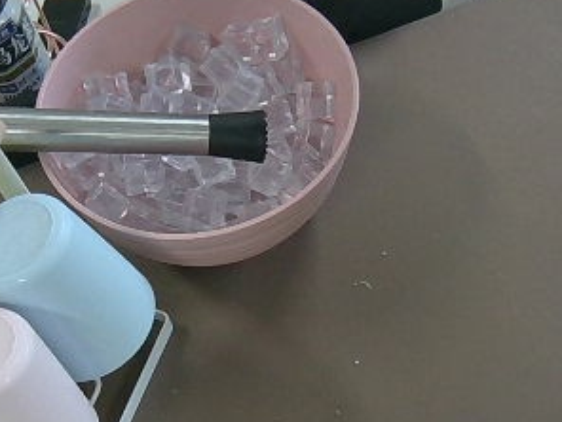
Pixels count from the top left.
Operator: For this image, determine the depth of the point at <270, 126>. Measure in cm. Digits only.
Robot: 56.9
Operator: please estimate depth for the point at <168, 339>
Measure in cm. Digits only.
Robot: 55.3
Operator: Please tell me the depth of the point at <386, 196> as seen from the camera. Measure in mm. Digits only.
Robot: 599
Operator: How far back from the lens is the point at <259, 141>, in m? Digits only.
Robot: 0.522
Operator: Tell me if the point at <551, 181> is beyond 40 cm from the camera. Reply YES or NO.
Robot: YES
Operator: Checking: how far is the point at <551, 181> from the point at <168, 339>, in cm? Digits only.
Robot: 27.3
